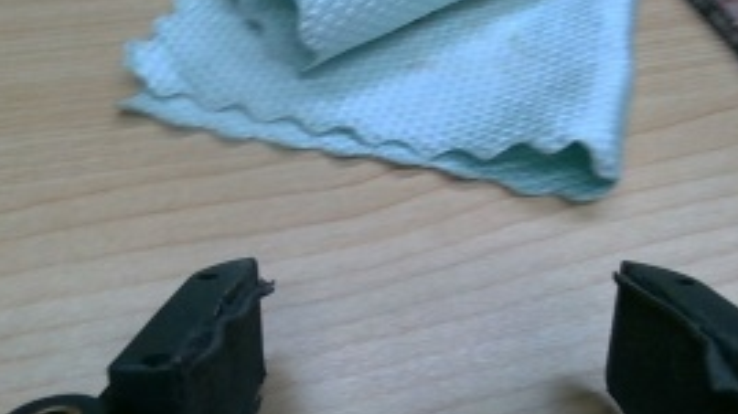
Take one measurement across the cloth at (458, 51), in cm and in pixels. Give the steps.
True span ≈ 12.0 cm
Edge pixels: (161, 17), (630, 72)
Span in pixels = √((630 - 161)² + (72 - 17)²) = 472 px
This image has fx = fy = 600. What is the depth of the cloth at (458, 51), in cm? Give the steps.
Depth = focal length · true span / span in pixels = 600 · 12.0 / 472 = 15.3 cm
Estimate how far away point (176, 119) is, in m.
0.140
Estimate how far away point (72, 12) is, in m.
0.164
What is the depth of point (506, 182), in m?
0.133
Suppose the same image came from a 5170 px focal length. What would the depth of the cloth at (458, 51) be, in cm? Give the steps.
Depth = focal length · true span / span in pixels = 5170 · 12.0 / 472 = 131.4 cm
